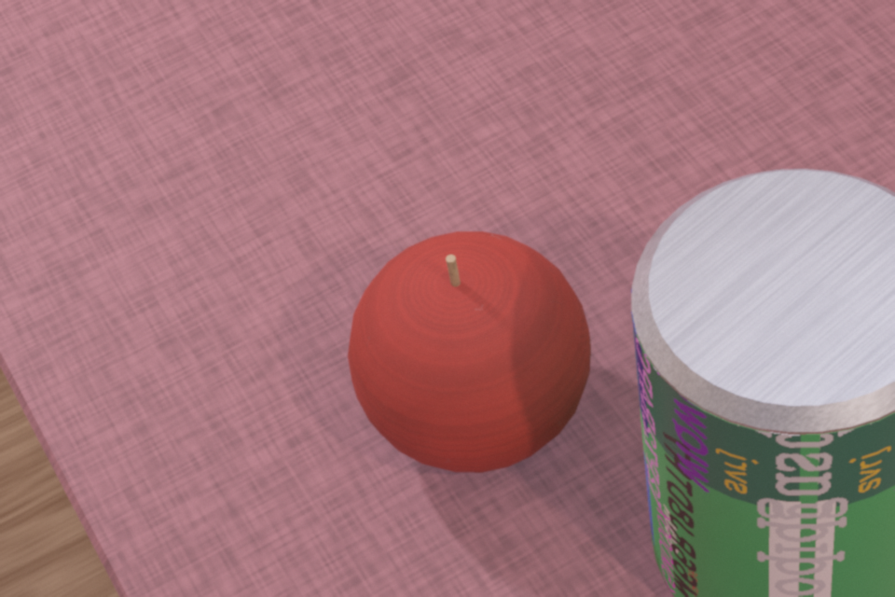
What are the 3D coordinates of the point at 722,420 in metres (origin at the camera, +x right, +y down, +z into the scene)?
(0.059, 0.026, 0.415)

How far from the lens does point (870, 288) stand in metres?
0.42

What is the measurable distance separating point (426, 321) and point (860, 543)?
0.407 feet

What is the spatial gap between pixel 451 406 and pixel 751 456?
101mm

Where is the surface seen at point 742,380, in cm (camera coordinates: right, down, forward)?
(6.3, 1.7, 41.5)

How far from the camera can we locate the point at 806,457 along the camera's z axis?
1.369ft

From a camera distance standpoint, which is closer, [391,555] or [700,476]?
[700,476]

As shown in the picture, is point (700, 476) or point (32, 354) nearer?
point (700, 476)

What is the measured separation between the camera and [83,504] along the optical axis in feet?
1.81

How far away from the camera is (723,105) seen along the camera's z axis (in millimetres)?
612

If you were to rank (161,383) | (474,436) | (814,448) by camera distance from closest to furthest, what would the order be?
(814,448) → (474,436) → (161,383)

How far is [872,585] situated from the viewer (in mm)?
467

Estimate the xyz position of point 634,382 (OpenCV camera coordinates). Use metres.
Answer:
(0.053, 0.024, 0.552)

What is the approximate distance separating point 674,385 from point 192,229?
23.2 centimetres

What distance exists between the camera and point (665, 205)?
0.59m

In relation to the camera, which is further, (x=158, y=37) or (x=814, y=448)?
(x=158, y=37)

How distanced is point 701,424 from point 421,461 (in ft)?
0.38

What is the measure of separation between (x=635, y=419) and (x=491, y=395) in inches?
2.49

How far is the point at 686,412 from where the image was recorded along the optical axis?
0.42 m

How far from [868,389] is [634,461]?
0.13 m

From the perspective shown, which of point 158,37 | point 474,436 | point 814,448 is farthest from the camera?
point 158,37

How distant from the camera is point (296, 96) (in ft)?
2.10

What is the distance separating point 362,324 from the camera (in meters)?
0.51
